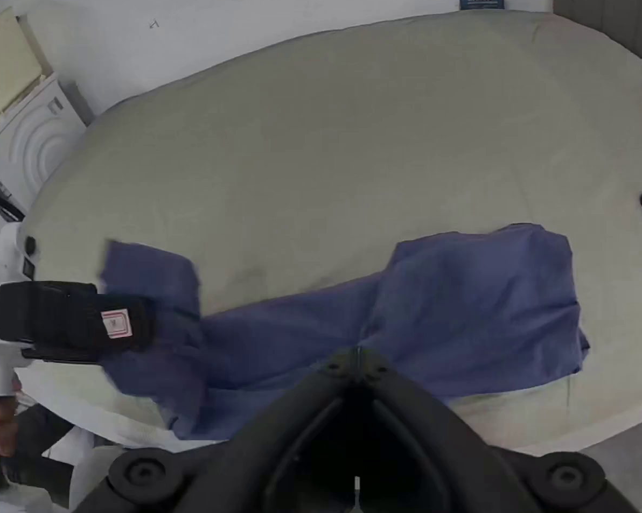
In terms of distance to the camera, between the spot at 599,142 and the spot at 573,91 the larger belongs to the spot at 573,91.
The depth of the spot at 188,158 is 57 centimeters.
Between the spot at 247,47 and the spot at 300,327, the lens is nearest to the spot at 300,327.
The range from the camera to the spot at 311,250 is 36 centimeters.
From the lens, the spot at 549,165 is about 31 centimeters away.
